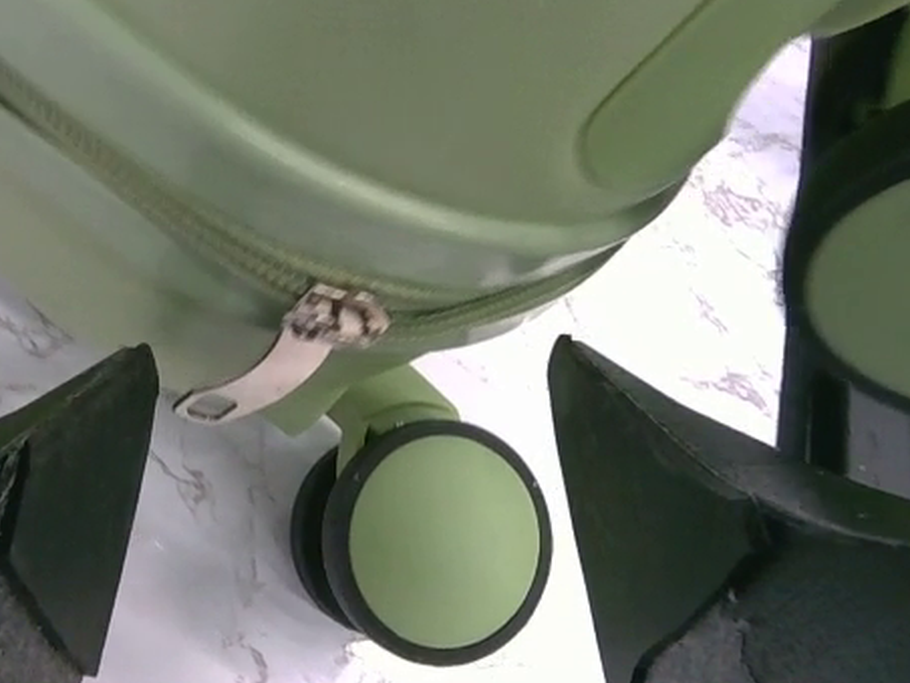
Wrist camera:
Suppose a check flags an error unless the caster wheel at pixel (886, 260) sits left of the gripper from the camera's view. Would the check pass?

no

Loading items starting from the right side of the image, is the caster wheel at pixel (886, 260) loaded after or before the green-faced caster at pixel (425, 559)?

before

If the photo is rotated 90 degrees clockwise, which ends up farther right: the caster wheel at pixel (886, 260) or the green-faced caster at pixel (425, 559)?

the caster wheel

